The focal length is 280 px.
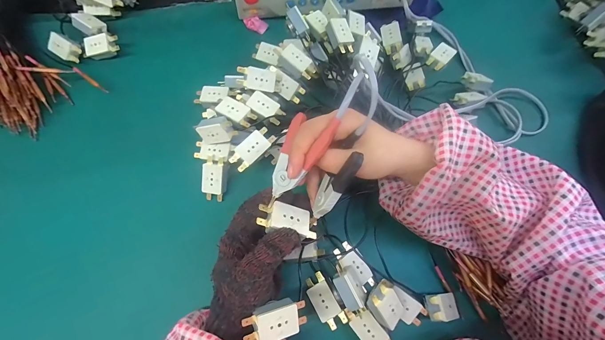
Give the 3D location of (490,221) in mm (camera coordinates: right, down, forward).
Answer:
(186, 51, 275)

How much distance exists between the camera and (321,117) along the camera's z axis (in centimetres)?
23.7

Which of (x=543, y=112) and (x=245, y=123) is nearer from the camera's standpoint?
(x=245, y=123)

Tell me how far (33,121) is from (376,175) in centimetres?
47.2

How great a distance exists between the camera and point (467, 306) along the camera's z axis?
0.333 meters

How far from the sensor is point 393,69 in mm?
433

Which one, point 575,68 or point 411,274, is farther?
point 575,68

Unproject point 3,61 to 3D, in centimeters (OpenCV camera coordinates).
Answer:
(-40.9, -14.9, 37.9)

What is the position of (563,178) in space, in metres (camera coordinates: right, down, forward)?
(0.256, 0.008, 0.272)

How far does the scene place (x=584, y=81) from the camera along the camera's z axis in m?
0.466

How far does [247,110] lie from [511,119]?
1.298 feet

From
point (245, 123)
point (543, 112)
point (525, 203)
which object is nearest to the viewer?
point (525, 203)

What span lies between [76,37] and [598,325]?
0.701 metres

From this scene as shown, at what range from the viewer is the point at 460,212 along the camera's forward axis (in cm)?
29.9

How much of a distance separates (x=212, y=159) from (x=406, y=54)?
0.335 m

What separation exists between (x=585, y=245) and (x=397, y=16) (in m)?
0.410

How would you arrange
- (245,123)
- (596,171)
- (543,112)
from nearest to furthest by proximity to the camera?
(245,123), (596,171), (543,112)

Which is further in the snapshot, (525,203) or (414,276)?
(414,276)

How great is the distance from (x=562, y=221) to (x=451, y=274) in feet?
0.416

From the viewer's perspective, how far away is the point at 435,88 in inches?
16.46

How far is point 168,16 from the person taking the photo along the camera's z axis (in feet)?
1.553

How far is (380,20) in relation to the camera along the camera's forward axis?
19.03 inches

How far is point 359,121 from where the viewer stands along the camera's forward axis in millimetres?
238
